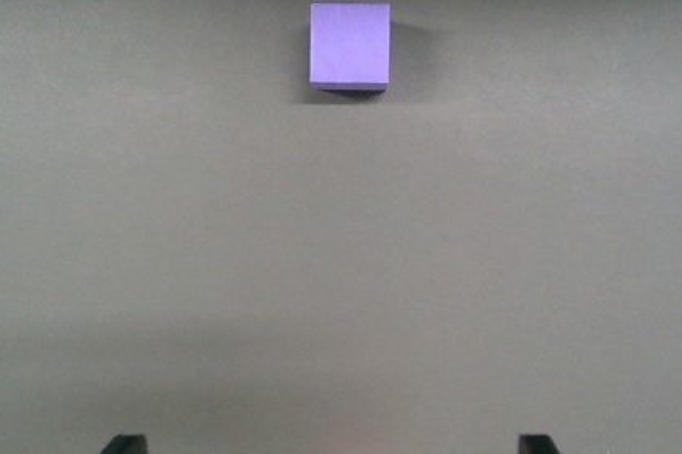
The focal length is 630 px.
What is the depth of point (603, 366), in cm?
56.6
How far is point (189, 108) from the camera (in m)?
0.543
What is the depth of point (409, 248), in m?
0.555
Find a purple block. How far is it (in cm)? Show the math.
Location: (349, 30)
Endpoints: (349, 4), (349, 90)
Apparent size = 90 − 4 = 86 px
True size ≈ 6.4 cm
Depth = focal length × true size / apparent size = 630 × 6.4 / 86 = 46.9 cm
